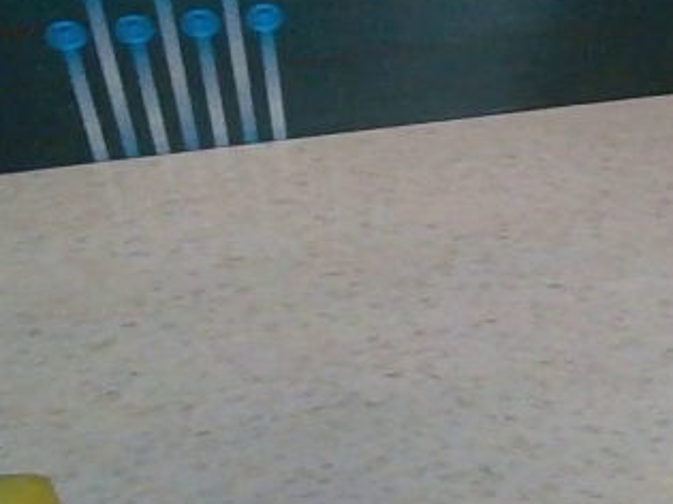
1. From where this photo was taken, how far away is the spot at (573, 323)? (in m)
0.415 metres
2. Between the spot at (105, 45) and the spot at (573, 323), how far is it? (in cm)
30.9 centimetres
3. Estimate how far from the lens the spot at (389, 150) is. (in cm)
53.7 centimetres
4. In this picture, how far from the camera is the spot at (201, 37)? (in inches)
19.8 inches
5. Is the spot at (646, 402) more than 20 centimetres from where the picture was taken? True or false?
true
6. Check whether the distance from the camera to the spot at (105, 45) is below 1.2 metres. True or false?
true
